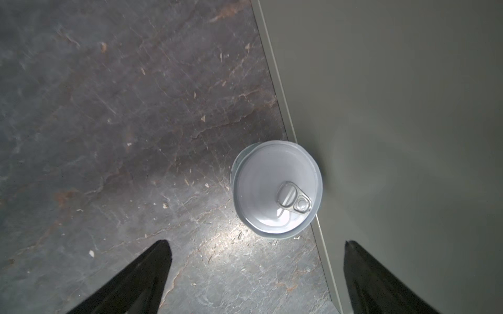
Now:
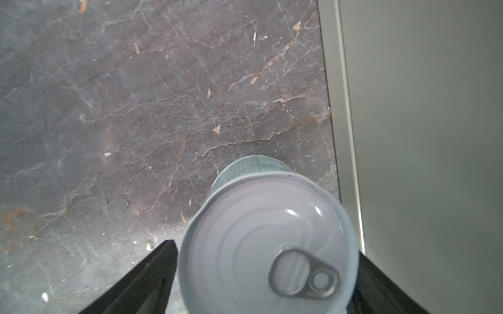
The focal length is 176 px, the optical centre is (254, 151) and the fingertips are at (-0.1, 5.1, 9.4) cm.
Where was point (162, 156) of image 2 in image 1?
[168, 140]
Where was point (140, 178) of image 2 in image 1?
[153, 158]
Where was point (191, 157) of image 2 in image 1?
[188, 139]
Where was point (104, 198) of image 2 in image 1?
[130, 175]
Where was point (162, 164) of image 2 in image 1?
[168, 146]
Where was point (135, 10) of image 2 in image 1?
[140, 47]
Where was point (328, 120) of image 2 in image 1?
[276, 104]
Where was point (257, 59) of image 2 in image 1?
[224, 70]
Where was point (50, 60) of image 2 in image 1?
[84, 84]
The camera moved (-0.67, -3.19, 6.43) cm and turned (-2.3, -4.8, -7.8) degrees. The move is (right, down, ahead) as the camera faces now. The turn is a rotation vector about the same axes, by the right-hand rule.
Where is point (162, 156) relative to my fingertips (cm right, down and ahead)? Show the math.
In image 1: (168, 140)
Lens distortion: small
Without the rotation = (168, 140) rotated by (2.3, 4.8, 7.8) degrees = (188, 123)
Parallax in y = 123 − 156 = -33 px
Pixels from centre = 123 − 151 = -28 px
Depth = (focal length × move down − pixels from centre × move ahead) ÷ parallax = (176 × (-3.19) − (-28) × 6.43) ÷ (-33) = (-561.44 − (-180.04)) ÷ (-33) = -381.4 ÷ (-33) = 11.6 cm
Right of the camera = (x − centre x) × depth ÷ focal length = (162 − 254) × 11.6 ÷ 176 = -6.1 cm
Down from the camera = (y − centre y) × depth ÷ focal length = (156 − 151) × 11.6 ÷ 176 = 0.3 cm
Offset = (right, down, depth) − fingertips = (-6.1, 0.3, 11.6) − (-0.1, 5.1, 9.4) = (-6.0, -4.8, 2.2) cm
Between the fingers? no
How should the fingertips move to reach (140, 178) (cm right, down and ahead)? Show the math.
In image 1: (153, 158)
Lens distortion: small
Without the rotation = (153, 158) rotated by (2.3, 4.8, 7.8) degrees = (172, 139)
Parallax in y = 139 − 178 = -39 px
Pixels from centre = 139 − 151 = -12 px
Depth = (focal length × move down − pixels from centre × move ahead) ÷ parallax = (176 × (-3.19) − (-12) × 6.43) ÷ (-39) = (-561.44 − (-77.16)) ÷ (-39) = -484.28 ÷ (-39) = 12.4 cm
Right of the camera = (x − centre x) × depth ÷ focal length = (140 − 254) × 12.4 ÷ 176 = -8.0 cm
Down from the camera = (y − centre y) × depth ÷ focal length = (178 − 151) × 12.4 ÷ 176 = 1.9 cm
Offset = (right, down, depth) − fingertips = (-8.0, 1.9, 12.4) − (-0.1, 5.1, 9.4) = (-7.9, -3.2, 3.0) cm
Between the fingers? no
